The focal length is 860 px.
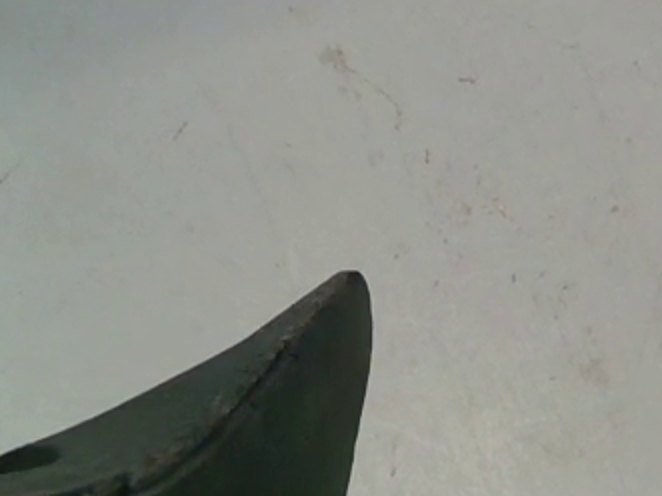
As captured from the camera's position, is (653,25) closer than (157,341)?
No

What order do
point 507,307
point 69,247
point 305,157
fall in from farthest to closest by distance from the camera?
point 507,307, point 305,157, point 69,247

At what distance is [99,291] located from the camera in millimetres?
310

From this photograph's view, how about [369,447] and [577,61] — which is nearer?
[369,447]

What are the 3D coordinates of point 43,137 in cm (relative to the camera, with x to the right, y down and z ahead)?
(-9.1, -3.7, 30.6)

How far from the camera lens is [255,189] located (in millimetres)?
326

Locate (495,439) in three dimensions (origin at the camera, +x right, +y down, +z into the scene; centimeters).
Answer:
(6.7, 7.8, 35.1)

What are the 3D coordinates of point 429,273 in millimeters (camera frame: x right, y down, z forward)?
(40, 10, 345)

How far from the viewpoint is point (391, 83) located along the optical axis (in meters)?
0.342

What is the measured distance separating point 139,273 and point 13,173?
1.96 inches

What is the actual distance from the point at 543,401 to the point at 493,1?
172 millimetres

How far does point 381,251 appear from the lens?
33.9 cm

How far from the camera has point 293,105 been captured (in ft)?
1.083

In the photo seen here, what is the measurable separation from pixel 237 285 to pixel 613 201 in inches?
6.65

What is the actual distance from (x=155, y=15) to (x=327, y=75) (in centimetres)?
6.3

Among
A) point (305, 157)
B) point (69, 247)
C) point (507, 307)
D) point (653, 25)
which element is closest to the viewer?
point (69, 247)

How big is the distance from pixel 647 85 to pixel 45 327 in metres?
0.267

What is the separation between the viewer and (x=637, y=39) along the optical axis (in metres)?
0.380

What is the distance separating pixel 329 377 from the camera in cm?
12.6

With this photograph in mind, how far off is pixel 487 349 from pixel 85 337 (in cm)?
14.9

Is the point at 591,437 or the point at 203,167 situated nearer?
the point at 203,167

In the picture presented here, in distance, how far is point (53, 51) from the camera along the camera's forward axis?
308 mm

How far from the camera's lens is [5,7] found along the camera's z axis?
304mm
